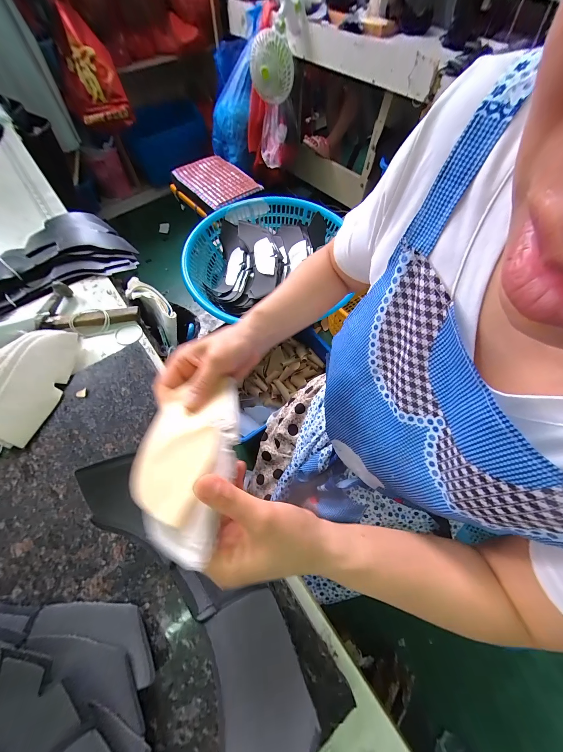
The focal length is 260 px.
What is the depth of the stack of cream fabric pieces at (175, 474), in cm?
22.8
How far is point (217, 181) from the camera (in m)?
0.999
